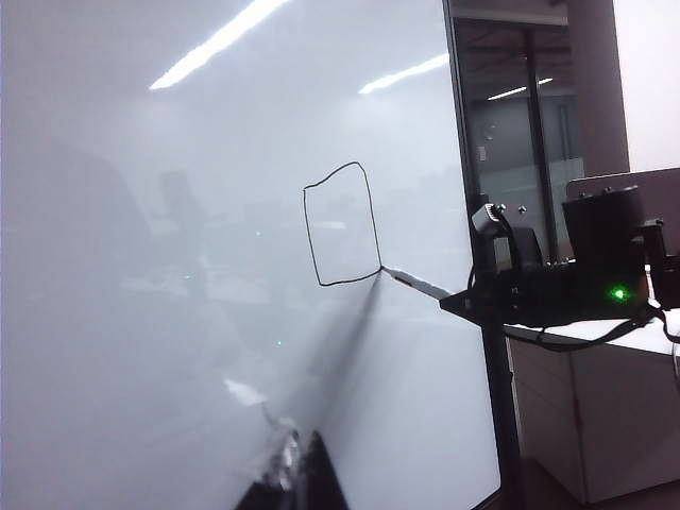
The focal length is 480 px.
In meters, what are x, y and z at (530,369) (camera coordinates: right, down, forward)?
(0.672, 0.418, 1.792)

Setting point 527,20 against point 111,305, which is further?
point 527,20

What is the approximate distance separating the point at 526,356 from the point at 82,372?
1674mm

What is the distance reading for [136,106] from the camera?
1.378ft

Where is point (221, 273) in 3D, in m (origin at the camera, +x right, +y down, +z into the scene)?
(-0.127, 0.017, 0.479)

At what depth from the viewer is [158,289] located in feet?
1.442

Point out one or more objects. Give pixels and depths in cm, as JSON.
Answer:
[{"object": "white cabinet", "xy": [607, 413], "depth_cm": 158.5}]

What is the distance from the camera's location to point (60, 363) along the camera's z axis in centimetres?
39.2

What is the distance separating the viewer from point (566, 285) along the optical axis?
0.439 meters

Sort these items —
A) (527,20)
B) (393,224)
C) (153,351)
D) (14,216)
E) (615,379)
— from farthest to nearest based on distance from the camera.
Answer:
(527,20), (615,379), (393,224), (153,351), (14,216)

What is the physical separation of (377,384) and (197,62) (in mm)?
426

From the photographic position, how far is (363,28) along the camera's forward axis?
1.931 feet

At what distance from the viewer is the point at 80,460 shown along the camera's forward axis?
1.332 ft

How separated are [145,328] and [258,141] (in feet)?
0.706

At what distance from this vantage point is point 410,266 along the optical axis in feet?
2.139

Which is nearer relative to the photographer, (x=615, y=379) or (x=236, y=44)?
(x=236, y=44)

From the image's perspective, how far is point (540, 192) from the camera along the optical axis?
382.5 cm

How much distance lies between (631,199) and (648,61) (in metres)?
2.501
